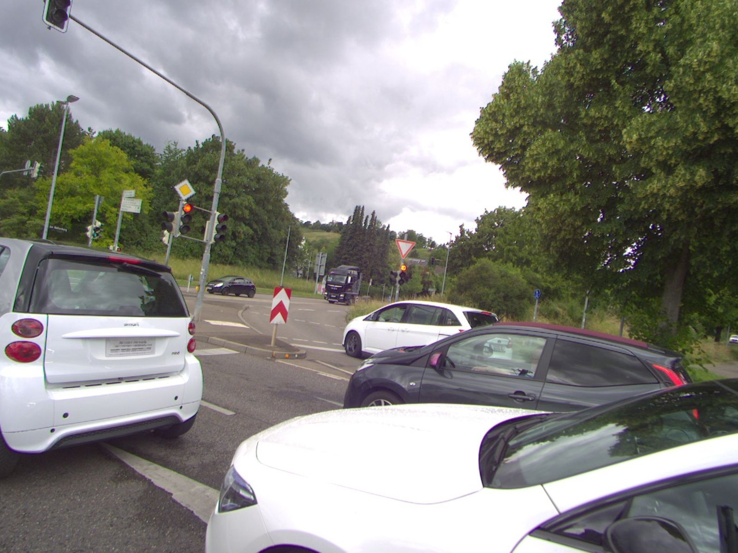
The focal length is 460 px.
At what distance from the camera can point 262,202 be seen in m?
60.9

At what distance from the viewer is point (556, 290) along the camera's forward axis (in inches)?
1323

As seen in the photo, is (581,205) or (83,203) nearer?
(581,205)

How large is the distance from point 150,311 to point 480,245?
140 ft

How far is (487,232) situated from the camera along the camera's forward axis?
144 ft

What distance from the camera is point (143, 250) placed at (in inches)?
1996

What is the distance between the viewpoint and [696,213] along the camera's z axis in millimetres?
8756

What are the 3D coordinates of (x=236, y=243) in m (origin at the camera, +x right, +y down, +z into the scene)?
(-17.18, -4.09, 58.41)

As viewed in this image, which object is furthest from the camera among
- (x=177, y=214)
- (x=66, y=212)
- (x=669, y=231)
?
(x=177, y=214)

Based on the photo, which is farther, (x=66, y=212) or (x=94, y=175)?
(x=94, y=175)

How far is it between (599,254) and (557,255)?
4.26 ft

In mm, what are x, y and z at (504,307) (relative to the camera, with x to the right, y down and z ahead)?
(7800, 1745, 26604)

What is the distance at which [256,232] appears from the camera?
66.5 metres

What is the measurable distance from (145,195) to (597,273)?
49.2 meters

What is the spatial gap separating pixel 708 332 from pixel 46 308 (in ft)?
169

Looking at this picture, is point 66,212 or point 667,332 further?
point 66,212

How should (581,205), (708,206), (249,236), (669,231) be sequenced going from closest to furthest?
(708,206) → (669,231) → (581,205) → (249,236)

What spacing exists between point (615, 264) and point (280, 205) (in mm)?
55560

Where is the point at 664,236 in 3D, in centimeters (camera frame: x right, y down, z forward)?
(614, -79, 973)

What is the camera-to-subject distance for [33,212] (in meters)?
45.8

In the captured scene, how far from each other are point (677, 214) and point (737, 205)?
86 centimetres

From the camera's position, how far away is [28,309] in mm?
2807

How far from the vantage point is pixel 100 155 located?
4804 centimetres
